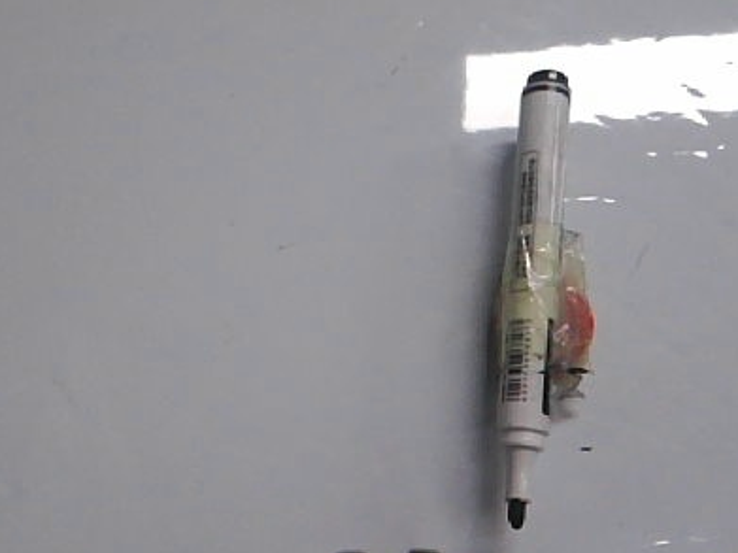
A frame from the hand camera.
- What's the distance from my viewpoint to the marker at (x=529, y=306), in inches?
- 10.3 in, roughly.
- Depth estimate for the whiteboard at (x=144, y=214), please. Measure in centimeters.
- It's about 29.3 cm away.
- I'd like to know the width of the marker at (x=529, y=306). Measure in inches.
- Looks like 0.6 in.
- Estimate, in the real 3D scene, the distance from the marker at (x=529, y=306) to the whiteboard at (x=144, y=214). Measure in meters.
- ~0.124 m
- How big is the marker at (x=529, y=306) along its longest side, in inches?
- Maybe 5.3 in.
